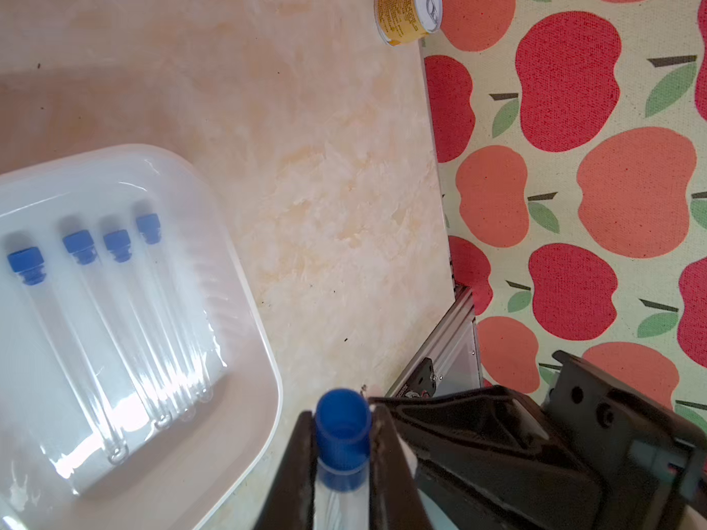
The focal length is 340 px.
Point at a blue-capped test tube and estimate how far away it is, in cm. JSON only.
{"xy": [25, 261], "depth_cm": 21.4}
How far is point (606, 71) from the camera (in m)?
0.486
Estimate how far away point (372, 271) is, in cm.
49.1
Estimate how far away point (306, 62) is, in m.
0.387
